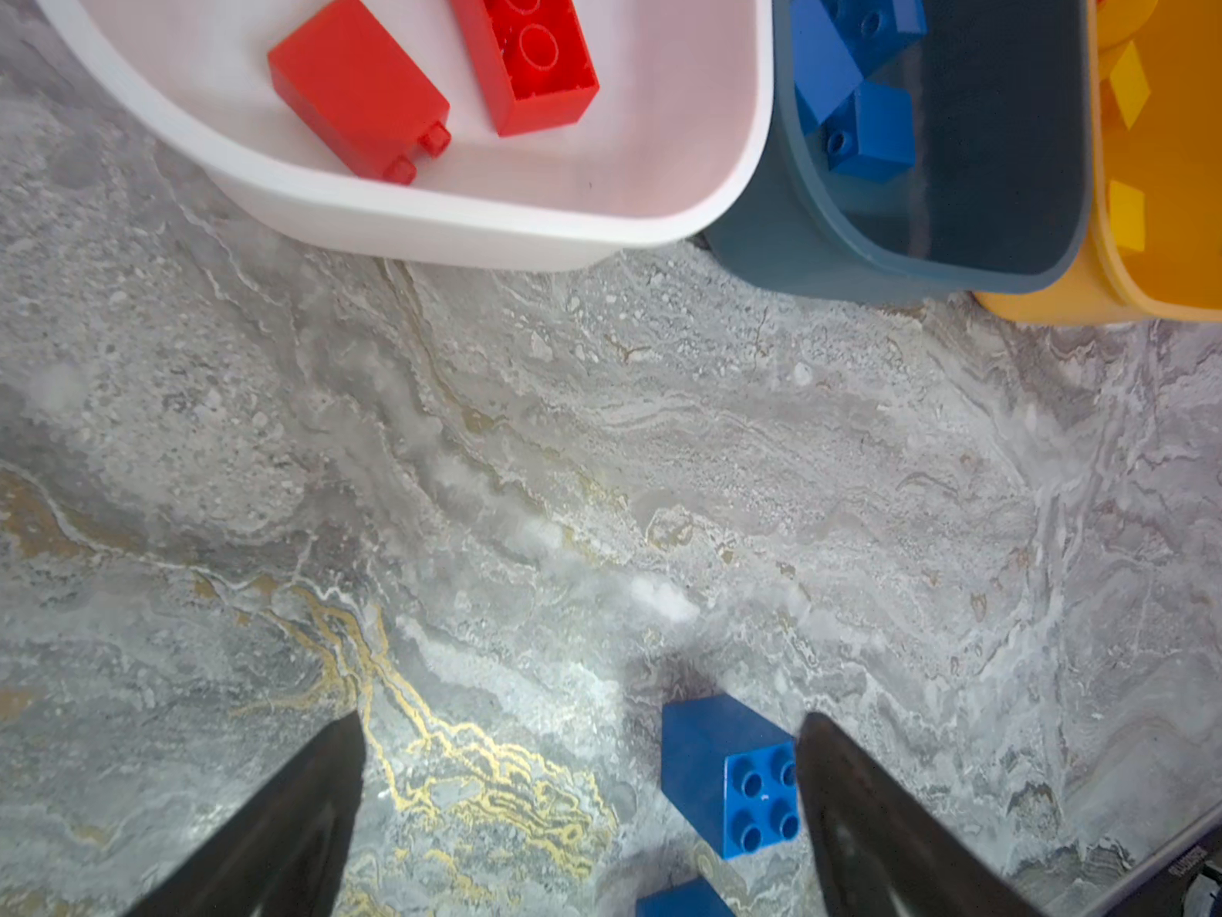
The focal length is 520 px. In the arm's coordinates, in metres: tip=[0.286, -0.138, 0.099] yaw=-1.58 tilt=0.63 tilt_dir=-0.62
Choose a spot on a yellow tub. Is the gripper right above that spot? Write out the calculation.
Yellow tub: pixel (1185, 156)
Going straight down, the gripper lands at: (472, 615)
Offset right in the image ≈ 0.391 m
Offset up in the image ≈ 0.212 m
Image right, in the arm's axes = (cos(yaw), sin(yaw)) = (cos(-1.58), sin(-1.58)) = (-0.009, -1.000)
Image up, in the arm's axes = (-sin(yaw), cos(yaw)) = (1.000, -0.009)
Move = offset right × image right + offset up × image up = 0.391 × (-0.009, -1.000) + 0.212 × (1.000, -0.009) = (0.208, -0.393) m
Target = tip + move = (0.286, -0.138) + (0.208, -0.393) = (0.494, -0.531) m
Length of the move = √(0.208² + (-0.393)²) = 0.445 m
Lined up (within 0.02 m)? 0.445 ≥ 0.02, so no
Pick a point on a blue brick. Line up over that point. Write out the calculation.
Blue brick: pixel (825, 72)
Going straight down, the gripper lands at: (472, 615)
Offset right in the image ≈ 0.123 m
Offset up in the image ≈ 0.187 m
Image right, in the arm's axes = (cos(yaw), sin(yaw)) = (cos(-1.58), sin(-1.58)) = (-0.009, -1.000)
Image up, in the arm's axes = (-sin(yaw), cos(yaw)) = (1.000, -0.009)
Move = offset right × image right + offset up × image up = 0.123 × (-0.009, -1.000) + 0.187 × (1.000, -0.009) = (0.186, -0.125) m
Target = tip + move = (0.286, -0.138) + (0.186, -0.125) = (0.472, -0.263) m
Length of the move = √(0.186² + (-0.125)²) = 0.224 m
Lined up before moving (within 0.02 m)? 0.224 ≥ 0.02, so no
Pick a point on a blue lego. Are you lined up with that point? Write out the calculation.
Blue lego: pixel (727, 783)
Going straight down, the gripper lands at: (472, 615)
Offset right in the image ≈ 0.075 m
Offset up in the image ≈ -0.049 m
Image right, in the arm's axes = (cos(yaw), sin(yaw)) = (cos(-1.58), sin(-1.58)) = (-0.009, -1.000)
Image up, in the arm's axes = (-sin(yaw), cos(yaw)) = (1.000, -0.009)
Move = offset right × image right + offset up × image up = 0.075 × (-0.009, -1.000) + (-0.049) × (1.000, -0.009) = (-0.050, -0.075) m
Target = tip + move = (0.286, -0.138) + (-0.050, -0.075) = (0.236, -0.213) m
Length of the move = √((-0.050)² + (-0.075)²) = 0.090 m
Lined up (within 0.02 m)? 0.090 ≥ 0.02, so no
